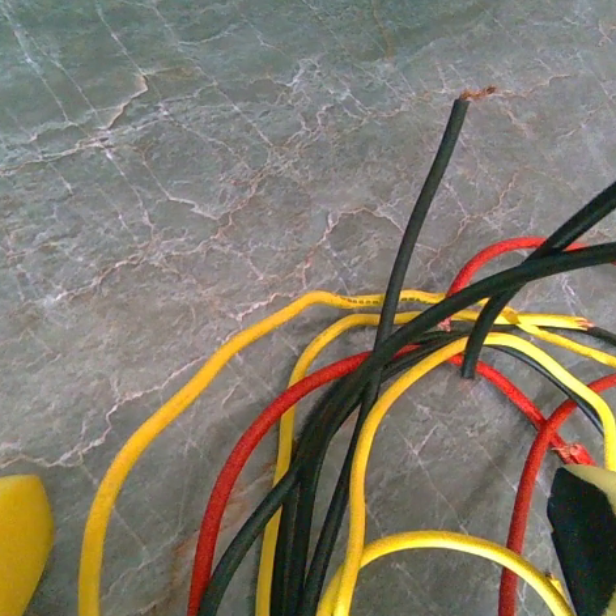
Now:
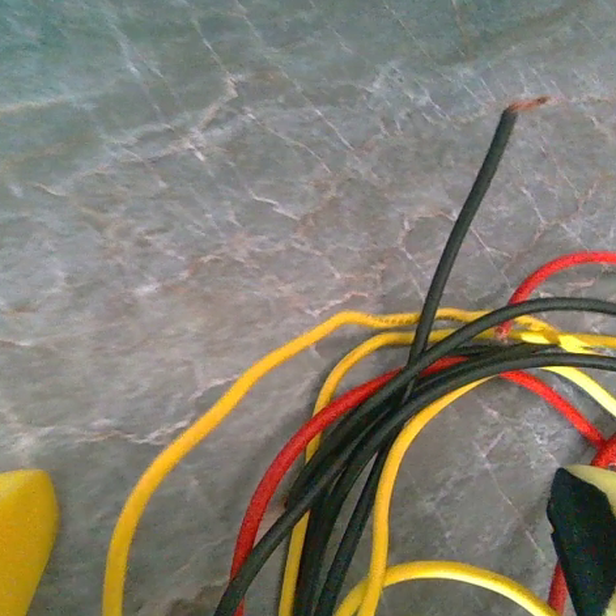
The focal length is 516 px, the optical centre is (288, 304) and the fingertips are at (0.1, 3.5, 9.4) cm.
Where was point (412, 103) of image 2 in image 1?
[333, 99]
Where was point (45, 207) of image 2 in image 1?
out of view
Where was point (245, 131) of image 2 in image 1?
[157, 128]
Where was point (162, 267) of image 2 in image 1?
[70, 274]
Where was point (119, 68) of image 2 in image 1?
[16, 61]
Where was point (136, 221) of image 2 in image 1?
[39, 226]
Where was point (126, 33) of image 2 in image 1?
[22, 23]
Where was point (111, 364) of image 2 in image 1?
[15, 382]
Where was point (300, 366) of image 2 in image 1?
[226, 373]
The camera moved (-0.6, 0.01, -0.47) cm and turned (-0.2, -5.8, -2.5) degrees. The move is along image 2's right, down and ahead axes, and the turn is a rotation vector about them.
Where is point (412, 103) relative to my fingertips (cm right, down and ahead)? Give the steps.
Same point in image 1: (333, 99)
Lens distortion: small, but the parallax is too slight for a reliable depth
Depth ≈ 14.9 cm
Right of the camera = (x − centre x) × depth / focal length = (412 − 288) × 14.9 / 516 = 3.6 cm
Down from the camera = (y − centre y) × depth / focal length = (103 − 304) × 14.9 / 516 = -5.8 cm
Offset = (right, down, depth) − fingertips = (3.6, -5.8, 14.9) − (0.1, 3.5, 9.4) = (3.5, -9.3, 5.5) cm
Between the fingers? no
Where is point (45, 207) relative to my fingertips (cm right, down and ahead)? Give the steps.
Same point in image 1: out of view, so can't triangulate
Depth ≈ 11.4 cm
Right of the camera = (x − centre x) × depth / focal length = (45 − 288) × 11.4 / 516 = -5.4 cm
Down from the camera = (y − centre y) × depth / focal length = (207 − 304) × 11.4 / 516 = -2.1 cm
Offset = (right, down, depth) − fingertips = (-5.4, -2.1, 11.4) − (0.1, 3.5, 9.4) = (-5.5, -5.6, 2.0) cm
Between the fingers? no
